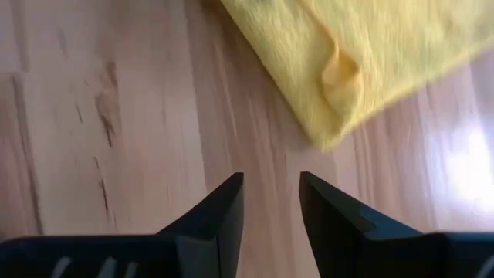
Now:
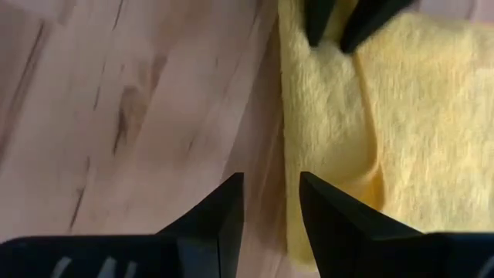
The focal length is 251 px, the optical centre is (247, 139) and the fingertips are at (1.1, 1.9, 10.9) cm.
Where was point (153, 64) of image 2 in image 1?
[107, 68]
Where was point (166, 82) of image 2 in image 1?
[124, 78]
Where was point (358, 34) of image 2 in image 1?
out of view
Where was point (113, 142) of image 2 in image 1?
[106, 138]
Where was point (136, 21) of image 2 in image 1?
[78, 43]
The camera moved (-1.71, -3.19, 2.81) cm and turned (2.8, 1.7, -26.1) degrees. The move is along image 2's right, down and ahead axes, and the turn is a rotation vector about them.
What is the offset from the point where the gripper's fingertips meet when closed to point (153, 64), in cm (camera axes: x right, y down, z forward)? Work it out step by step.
Match in image 1: (107, 68)
Lens distortion: small
With the camera's turn undone = (107, 68) rotated by (-2.8, -1.7, 26.1) degrees = (143, 24)
Shift in y = 24 − 64 = -40 px
Pixels from centre = 24 − 139 = -115 px
Depth = (focal length × move down − pixels from centre × move ahead) / shift = (251 × (-3.19) − (-115) × 2.81) / (-40) = (-800.69 − (-323.15)) / (-40) = -477.54 / (-40) = 11.9 cm
Right of the camera = (x − centre x) × depth / focal length = (153 − 247) × 11.9 / 251 = -4.5 cm
Down from the camera = (y − centre y) × depth / focal length = (64 − 139) × 11.9 / 251 = -3.6 cm
From the fingertips = (right, down, depth) − fingertips = (-4.5, -3.6, 11.9) − (1.1, 1.9, 10.9) = (-5.6, -5.5, 1.0) cm
Would closing now pinch that exact spot? no
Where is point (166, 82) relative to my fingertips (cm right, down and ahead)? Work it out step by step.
Match in image 1: (124, 78)
Lens distortion: small
With the camera's turn undone = (124, 78) rotated by (-2.8, -1.7, 26.1) degrees = (154, 41)
Shift in y = 41 − 82 = -41 px
Pixels from centre = 41 − 139 = -98 px
Depth = (focal length × move down − pixels from centre × move ahead) / shift = (251 × (-3.19) − (-98) × 2.81) / (-41) = (-800.69 − (-275.38)) / (-41) = -525.31 / (-41) = 12.8 cm
Right of the camera = (x − centre x) × depth / focal length = (166 − 247) × 12.8 / 251 = -4.1 cm
Down from the camera = (y − centre y) × depth / focal length = (82 − 139) × 12.8 / 251 = -2.9 cm
From the fingertips = (right, down, depth) − fingertips = (-4.1, -2.9, 12.8) − (1.1, 1.9, 10.9) = (-5.2, -4.8, 1.9) cm
Would closing now pinch that exact spot? no
